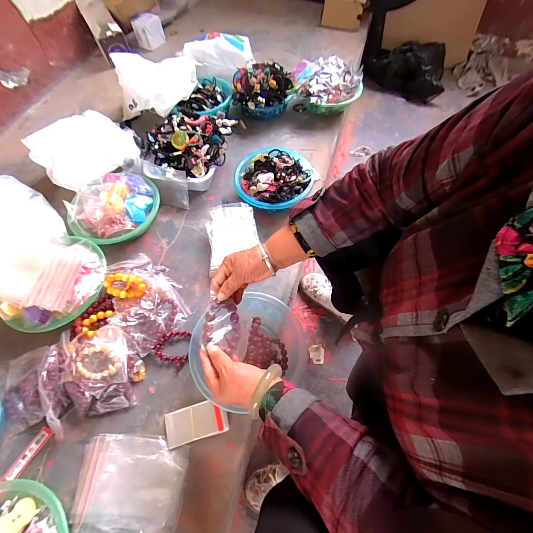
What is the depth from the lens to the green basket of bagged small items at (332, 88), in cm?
97.8
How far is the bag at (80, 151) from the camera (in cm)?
86.6
